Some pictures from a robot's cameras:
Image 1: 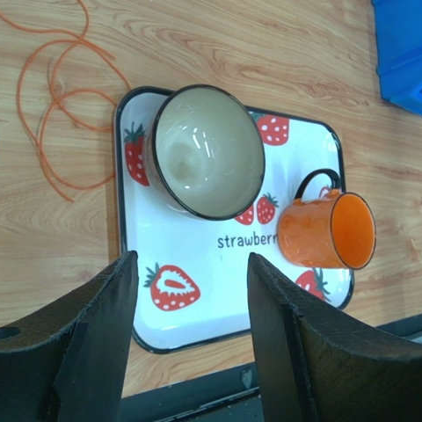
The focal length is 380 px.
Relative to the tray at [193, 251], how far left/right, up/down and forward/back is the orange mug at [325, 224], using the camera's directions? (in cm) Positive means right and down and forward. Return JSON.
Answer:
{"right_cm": 14.7, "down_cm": -2.8, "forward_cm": 0.7}
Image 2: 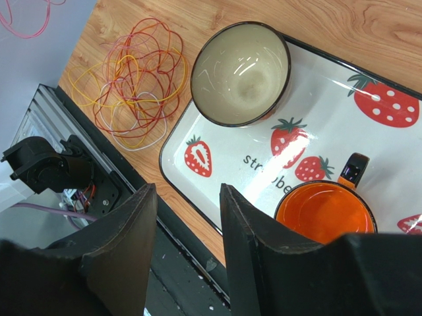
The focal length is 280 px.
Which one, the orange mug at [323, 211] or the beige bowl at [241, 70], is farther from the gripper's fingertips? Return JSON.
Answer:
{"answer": "beige bowl"}
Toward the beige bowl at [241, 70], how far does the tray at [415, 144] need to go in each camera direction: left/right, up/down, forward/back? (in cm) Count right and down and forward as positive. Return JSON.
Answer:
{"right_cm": -16.4, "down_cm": -10.6, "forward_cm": 9.7}
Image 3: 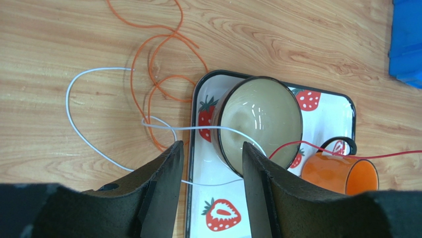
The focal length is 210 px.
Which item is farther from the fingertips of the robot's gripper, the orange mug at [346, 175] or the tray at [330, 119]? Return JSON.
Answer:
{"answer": "tray"}
